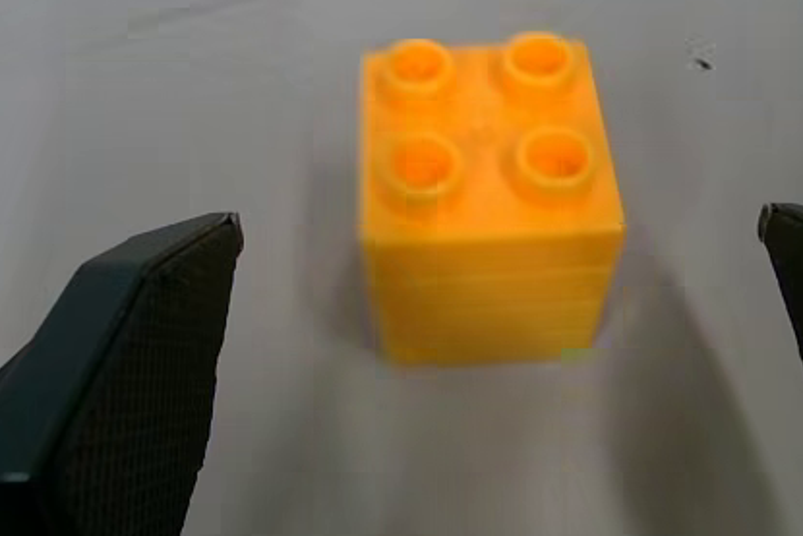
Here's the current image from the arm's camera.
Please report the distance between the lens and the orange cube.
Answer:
10.1 centimetres
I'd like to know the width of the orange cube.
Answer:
3.5 centimetres
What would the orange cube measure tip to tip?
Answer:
4.9 centimetres
